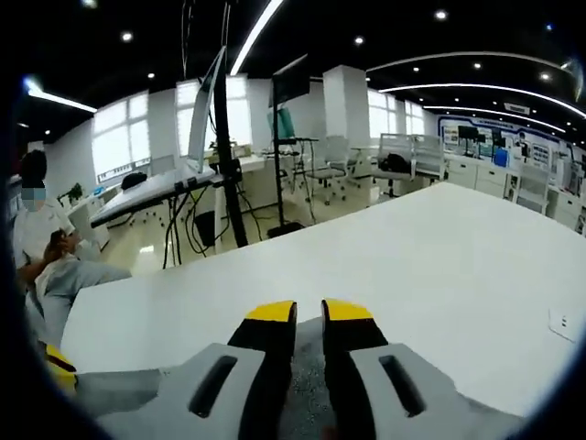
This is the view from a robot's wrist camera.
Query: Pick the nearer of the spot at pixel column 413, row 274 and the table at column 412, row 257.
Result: spot at pixel column 413, row 274
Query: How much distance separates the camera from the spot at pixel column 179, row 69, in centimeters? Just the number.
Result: 260.4
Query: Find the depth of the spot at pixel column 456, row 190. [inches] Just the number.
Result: 22.1
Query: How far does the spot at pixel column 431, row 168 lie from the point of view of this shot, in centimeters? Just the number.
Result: 205.9
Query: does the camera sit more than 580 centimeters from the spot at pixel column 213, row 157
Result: No.
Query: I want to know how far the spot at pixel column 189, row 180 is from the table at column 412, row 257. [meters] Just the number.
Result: 0.376
